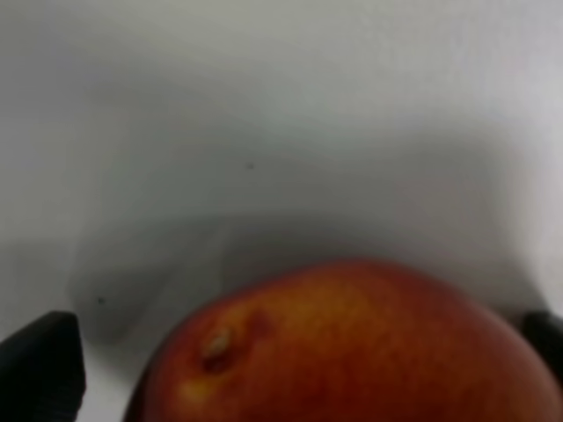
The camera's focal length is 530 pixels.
Which lies at the greater depth: pixel (106,276) or pixel (494,51)? pixel (106,276)
how far away is pixel (106,276) from pixel (236,99)
Report lengths in cm. Number only. 4.7
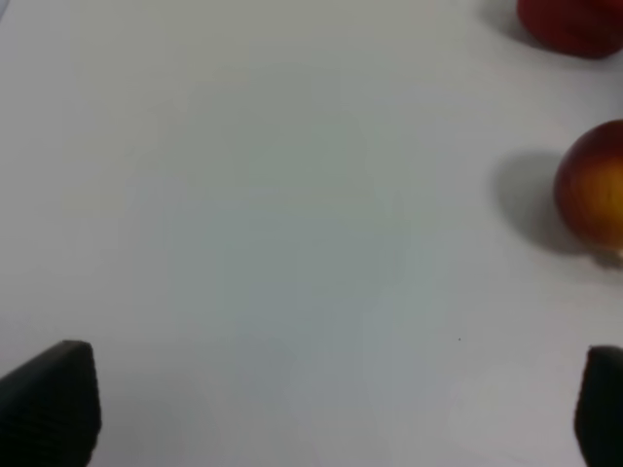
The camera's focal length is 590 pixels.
how far away is pixel (37,151) from pixel (174,309)
Report lengths in cm. Number only. 16.8
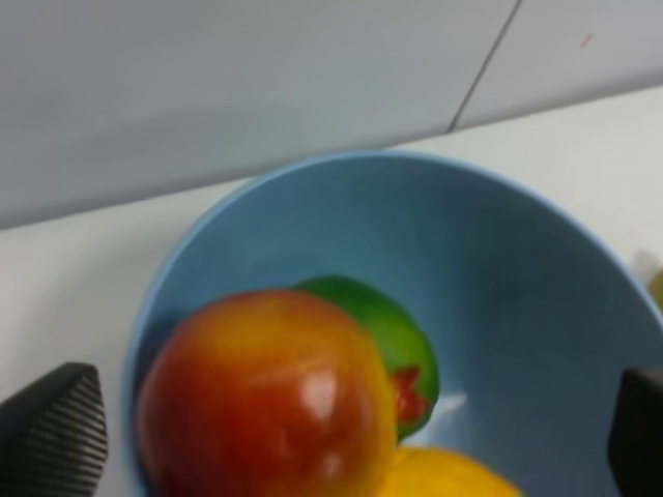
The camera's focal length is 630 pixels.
how far away is pixel (434,118) from pixel (538,224)
Report lengths in cm. Number only. 17.4
